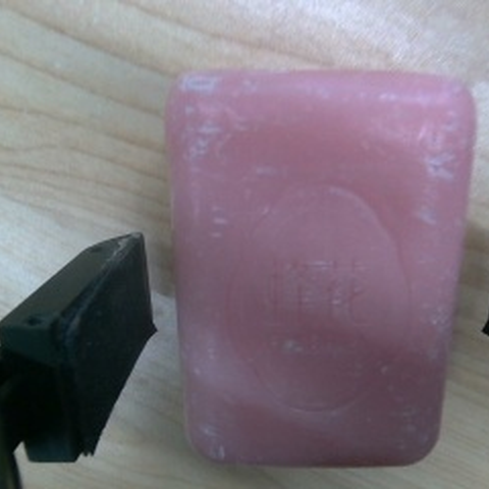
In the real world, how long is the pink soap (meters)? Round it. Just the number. 0.07
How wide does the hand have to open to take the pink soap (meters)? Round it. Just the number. 0.05
